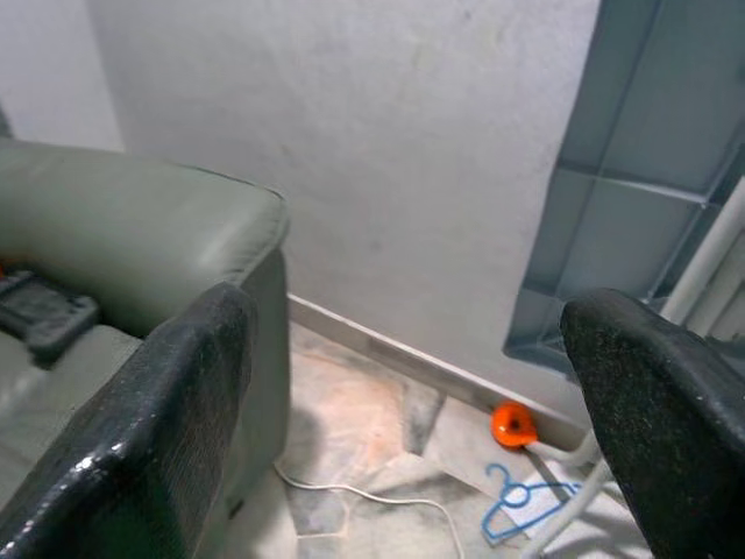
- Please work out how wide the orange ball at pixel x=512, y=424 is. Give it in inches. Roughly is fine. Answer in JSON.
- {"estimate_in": 3}
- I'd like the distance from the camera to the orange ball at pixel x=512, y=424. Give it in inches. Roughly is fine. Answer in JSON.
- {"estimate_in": 39}
